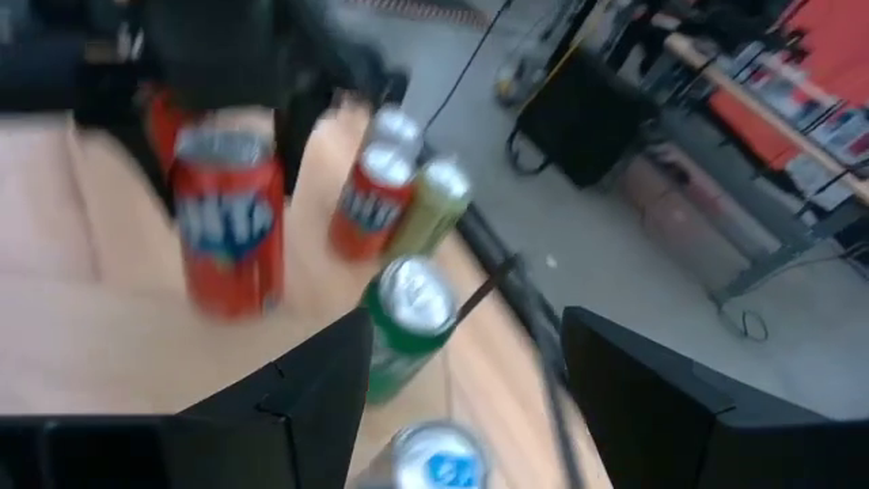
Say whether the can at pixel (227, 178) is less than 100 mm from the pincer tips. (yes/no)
No
